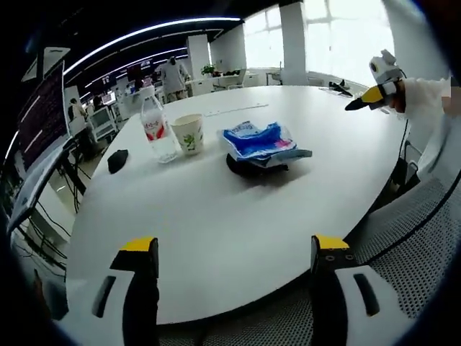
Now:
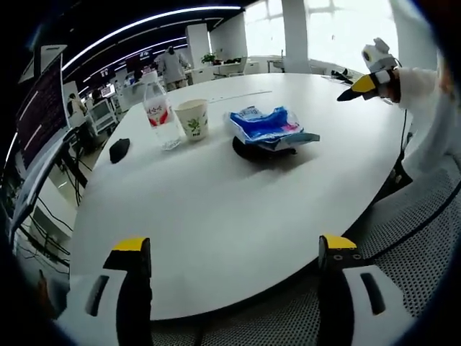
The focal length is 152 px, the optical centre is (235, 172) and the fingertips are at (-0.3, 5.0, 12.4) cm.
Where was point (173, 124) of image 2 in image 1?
[169, 139]
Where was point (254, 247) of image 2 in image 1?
[247, 259]
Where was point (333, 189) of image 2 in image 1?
[325, 204]
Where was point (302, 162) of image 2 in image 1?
[295, 178]
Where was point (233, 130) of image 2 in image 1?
[226, 146]
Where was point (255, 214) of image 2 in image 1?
[247, 228]
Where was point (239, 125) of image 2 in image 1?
[231, 143]
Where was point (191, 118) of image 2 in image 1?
[187, 134]
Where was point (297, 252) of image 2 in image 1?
[290, 263]
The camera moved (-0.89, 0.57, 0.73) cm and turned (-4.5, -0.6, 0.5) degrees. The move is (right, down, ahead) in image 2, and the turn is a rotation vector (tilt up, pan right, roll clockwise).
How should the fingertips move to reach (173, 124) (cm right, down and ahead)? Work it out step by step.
Match in image 1: (169, 139)
Lens distortion: small
Without the rotation = (169, 139) rotated by (4.5, 0.6, -0.5) degrees = (169, 127)
Shift in x = 169 − 173 = -4 px, too small to triangulate
Depth by eye ≈ 29.2 cm
Right of the camera ≈ -13.1 cm
Down from the camera ≈ -10.1 cm
Offset = (right, down, depth) − fingertips = (-13.1, -10.1, 29.2) − (-0.3, 5.0, 12.4) = (-12.8, -15.1, 16.8) cm
Would closing now pinch that exact spot? no
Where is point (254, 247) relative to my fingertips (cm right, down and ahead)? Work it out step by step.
Match in image 1: (247, 259)
Lens distortion: too large to triangulate
Depth by eye ≈ 15.6 cm
Right of the camera ≈ 2.2 cm
Down from the camera ≈ 8.5 cm
Offset = (right, down, depth) − fingertips = (2.2, 8.5, 15.6) − (-0.3, 5.0, 12.4) = (2.5, 3.5, 3.2) cm
Would closing now pinch that exact spot? no
